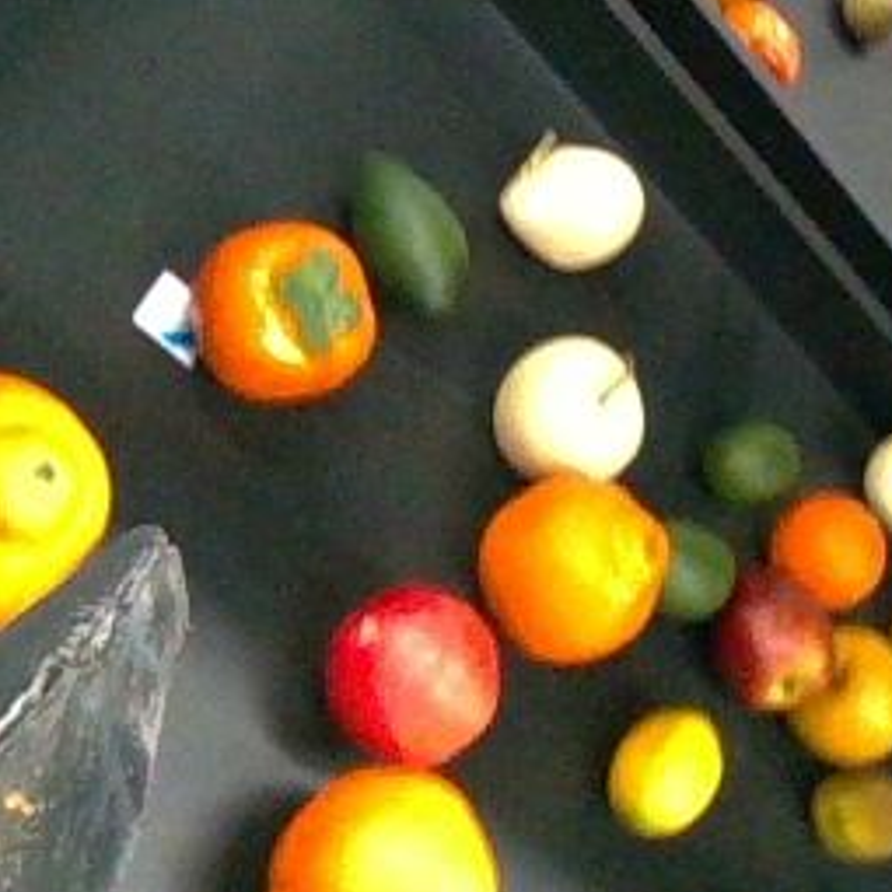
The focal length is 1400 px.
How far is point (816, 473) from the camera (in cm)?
106.9
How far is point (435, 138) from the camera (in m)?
0.868
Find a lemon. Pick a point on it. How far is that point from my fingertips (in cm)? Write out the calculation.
Where the fingertips would meet: at (729, 585), depth ≈ 10.2 cm
Lemon: at (666, 767), depth ≈ 74.1 cm
Ahead = object depth - fingertip depth = 74.1 - 10.2 = 63.9 cm
Right of the fingertips ≈ 2.3 cm
Down from the fingertips ≈ 23.2 cm
Distance = √(ahead² + right² + down²) = √(63.9² + 2.3² + 23.2²) = 68.0 cm
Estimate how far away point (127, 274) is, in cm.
65.5
